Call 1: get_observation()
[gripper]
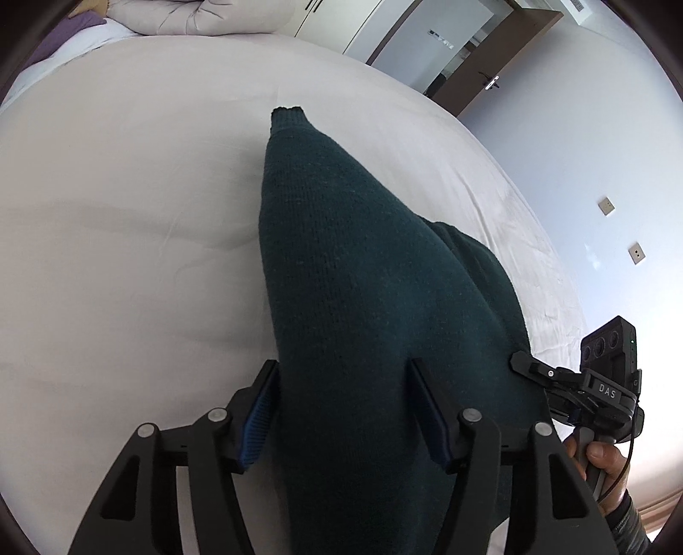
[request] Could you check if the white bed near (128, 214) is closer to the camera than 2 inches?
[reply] no
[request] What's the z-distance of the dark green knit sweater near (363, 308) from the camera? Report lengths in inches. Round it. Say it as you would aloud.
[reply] four inches
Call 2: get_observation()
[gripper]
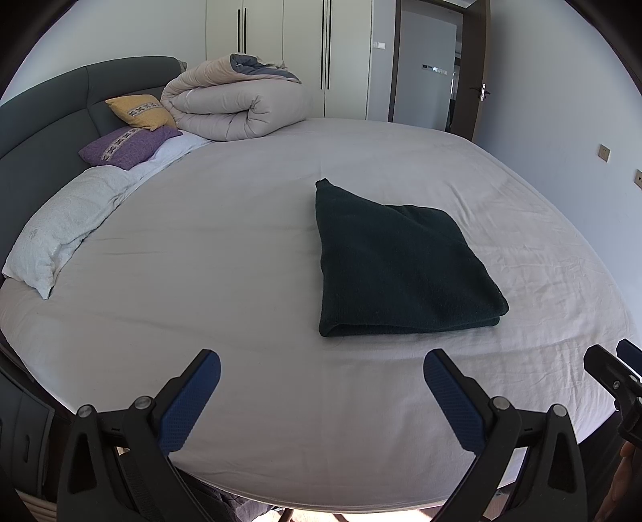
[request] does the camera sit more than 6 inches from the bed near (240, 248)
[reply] yes
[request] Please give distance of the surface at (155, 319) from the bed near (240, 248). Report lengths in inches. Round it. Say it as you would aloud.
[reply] seven inches
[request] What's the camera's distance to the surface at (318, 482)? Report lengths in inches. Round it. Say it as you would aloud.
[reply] six inches
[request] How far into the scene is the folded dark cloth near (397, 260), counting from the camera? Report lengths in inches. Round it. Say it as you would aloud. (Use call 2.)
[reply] eleven inches
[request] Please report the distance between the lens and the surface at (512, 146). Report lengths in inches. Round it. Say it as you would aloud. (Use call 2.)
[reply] fifty-one inches
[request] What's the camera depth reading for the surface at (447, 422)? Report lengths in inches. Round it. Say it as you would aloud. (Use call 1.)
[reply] three inches
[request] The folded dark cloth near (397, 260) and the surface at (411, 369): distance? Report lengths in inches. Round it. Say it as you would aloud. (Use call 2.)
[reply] five inches
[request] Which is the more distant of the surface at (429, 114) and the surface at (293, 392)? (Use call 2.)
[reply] the surface at (429, 114)
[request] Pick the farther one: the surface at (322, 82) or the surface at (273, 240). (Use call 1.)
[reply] the surface at (322, 82)
